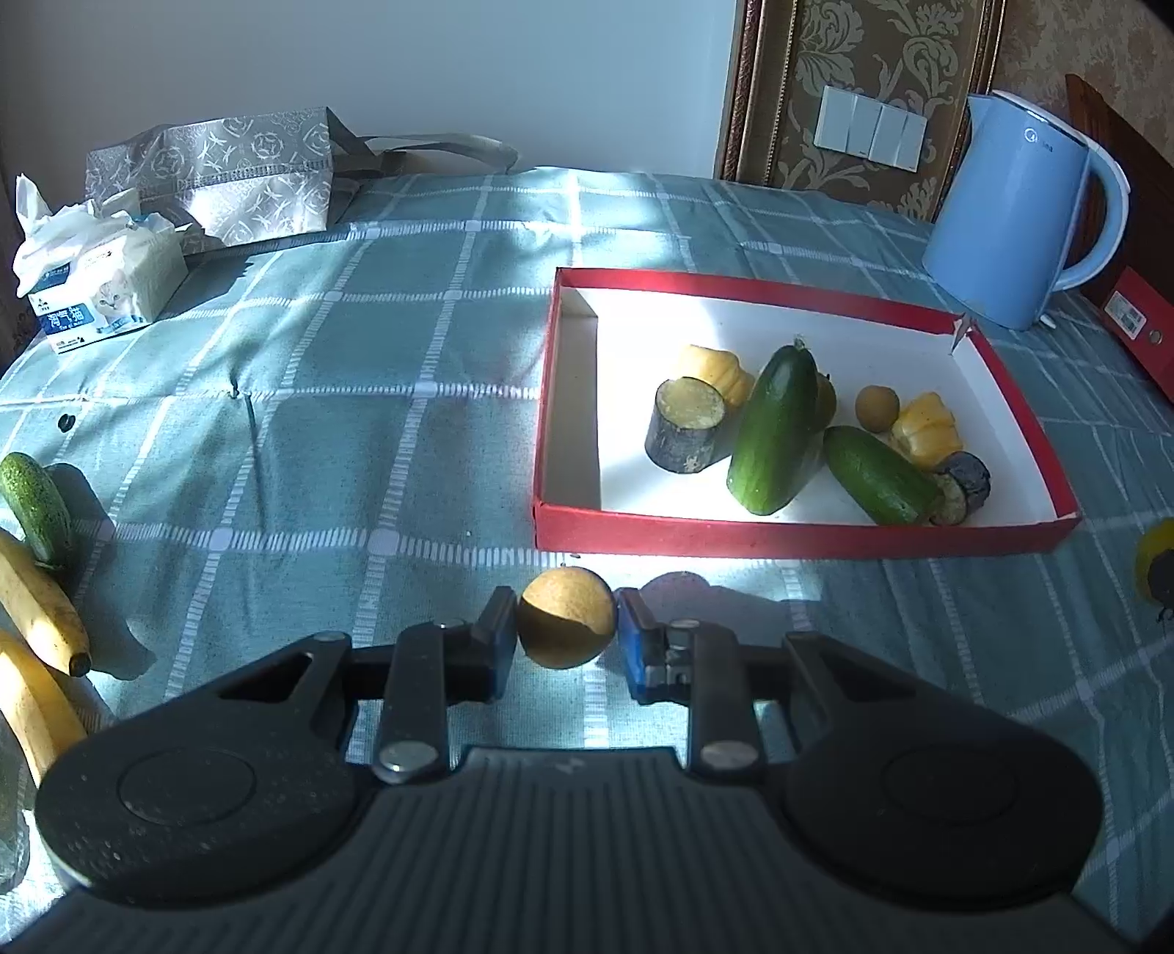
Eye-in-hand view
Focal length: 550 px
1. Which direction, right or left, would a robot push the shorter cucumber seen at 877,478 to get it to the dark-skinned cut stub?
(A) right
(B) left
B
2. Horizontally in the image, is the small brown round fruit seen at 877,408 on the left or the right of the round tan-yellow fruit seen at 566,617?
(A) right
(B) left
A
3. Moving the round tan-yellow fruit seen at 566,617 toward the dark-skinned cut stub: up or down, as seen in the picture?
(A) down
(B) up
B
